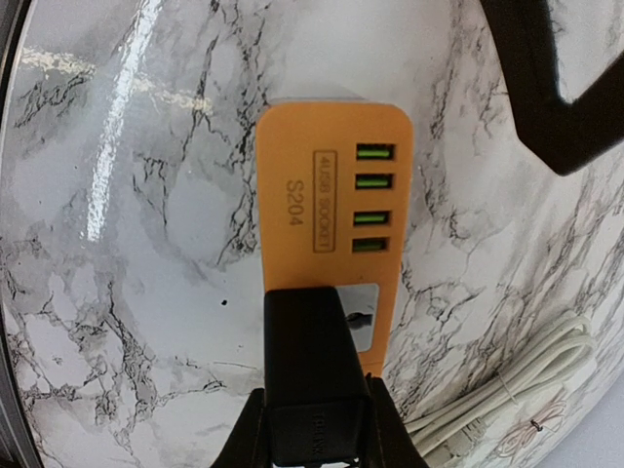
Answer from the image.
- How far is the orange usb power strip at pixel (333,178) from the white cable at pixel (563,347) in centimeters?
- 21.2 cm
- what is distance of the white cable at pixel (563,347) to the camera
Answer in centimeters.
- 17.7 cm
